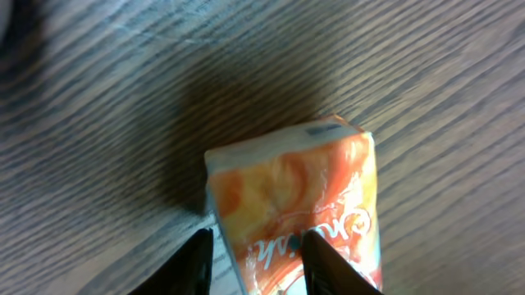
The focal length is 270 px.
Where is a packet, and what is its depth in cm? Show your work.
Location: (292, 181)
Endpoints: (215, 211), (375, 202)
Size in the image = sqrt((375 - 215)^2 + (211 - 202)^2) = 160 px
Physical size: about 5.3 cm
Depth = focal length * physical size / size in the image = 270 * 5.3 / 160 = 8.9 cm
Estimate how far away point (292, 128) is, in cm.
9.9
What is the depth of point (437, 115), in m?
0.110
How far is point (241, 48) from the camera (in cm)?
8.9
